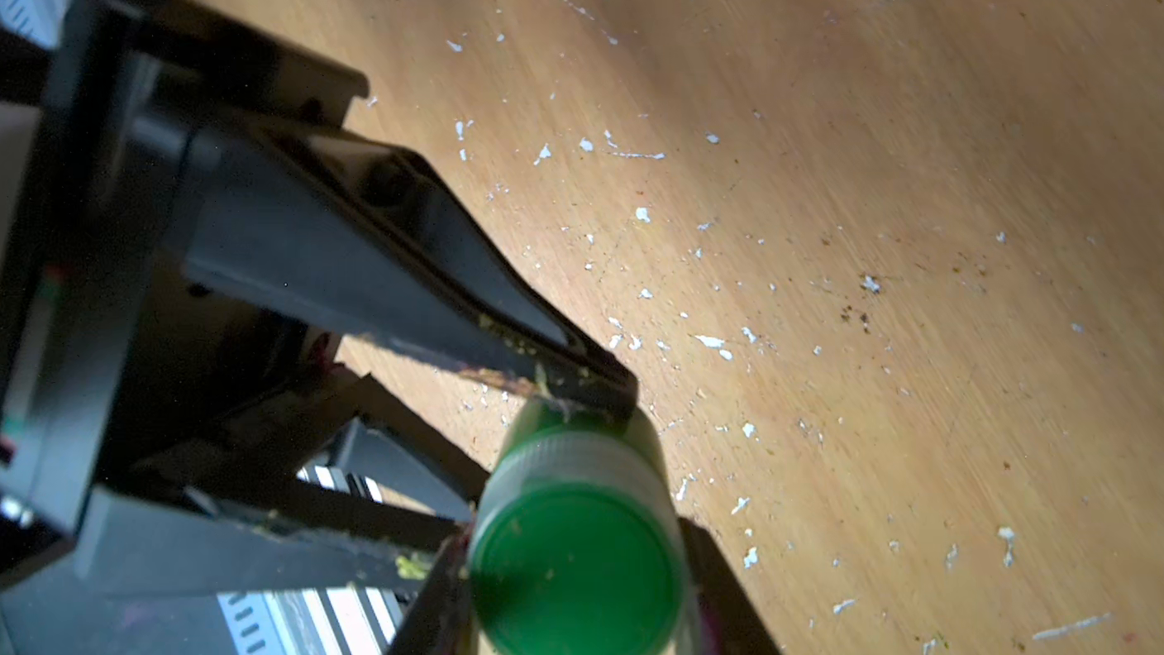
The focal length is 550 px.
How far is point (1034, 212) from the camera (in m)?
0.249
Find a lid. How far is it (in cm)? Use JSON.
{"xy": [576, 587], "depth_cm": 7.8}
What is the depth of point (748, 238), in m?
0.287
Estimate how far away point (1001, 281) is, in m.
0.252
